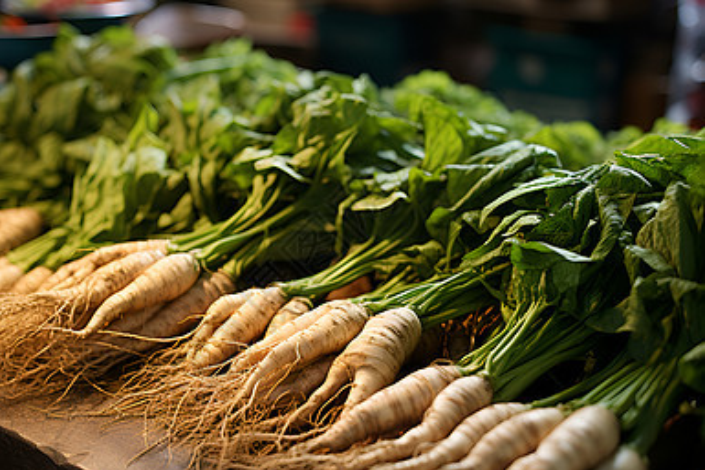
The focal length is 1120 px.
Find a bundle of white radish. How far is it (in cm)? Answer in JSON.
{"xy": [81, 313], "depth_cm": 105.8}
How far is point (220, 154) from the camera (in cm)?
122.0
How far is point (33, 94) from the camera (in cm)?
143.3
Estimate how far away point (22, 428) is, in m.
0.984
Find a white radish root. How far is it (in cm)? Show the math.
Position in the image: (385, 412)
Edges: (310, 450), (456, 368)
Apparent size = √((456 − 310)² + (450 − 368)²) = 167 px
Real size ≈ 13.7 cm
Depth = focal length × real size ÷ apparent size = 1120 × 13.7 ÷ 167 = 91.9 cm
